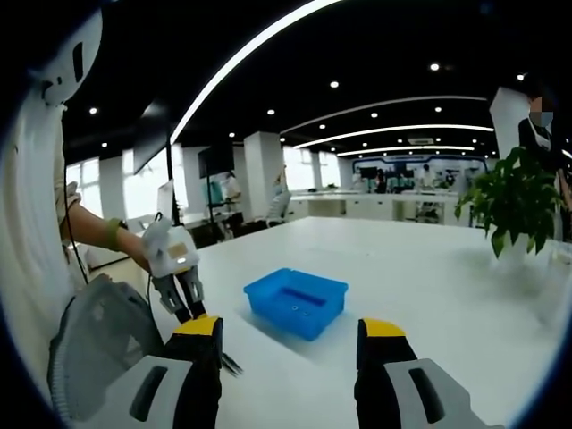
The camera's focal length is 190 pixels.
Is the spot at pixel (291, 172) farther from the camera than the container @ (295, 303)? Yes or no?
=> Yes.
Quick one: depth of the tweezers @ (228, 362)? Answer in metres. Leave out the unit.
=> 0.22
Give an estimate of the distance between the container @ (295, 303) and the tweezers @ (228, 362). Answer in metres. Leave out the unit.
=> 0.18
